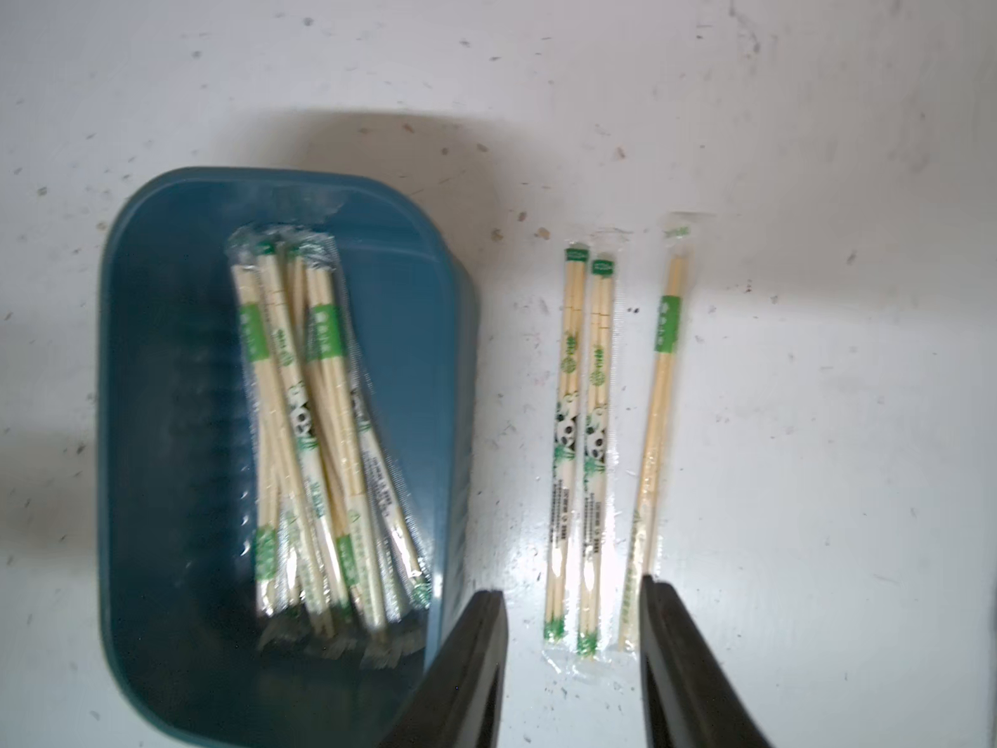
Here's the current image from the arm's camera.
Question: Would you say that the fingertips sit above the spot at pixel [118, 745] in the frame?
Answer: Yes.

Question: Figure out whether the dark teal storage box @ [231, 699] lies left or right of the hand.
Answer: Left, that's it.

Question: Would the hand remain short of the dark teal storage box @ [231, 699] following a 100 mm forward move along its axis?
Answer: No

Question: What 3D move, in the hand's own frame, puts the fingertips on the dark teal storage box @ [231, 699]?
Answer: You'd move 181 mm left, 163 mm down and 69 mm forward.

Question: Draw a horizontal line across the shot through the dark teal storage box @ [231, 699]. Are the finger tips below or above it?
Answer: The finger tips appear above the dark teal storage box @ [231, 699] in the shot.

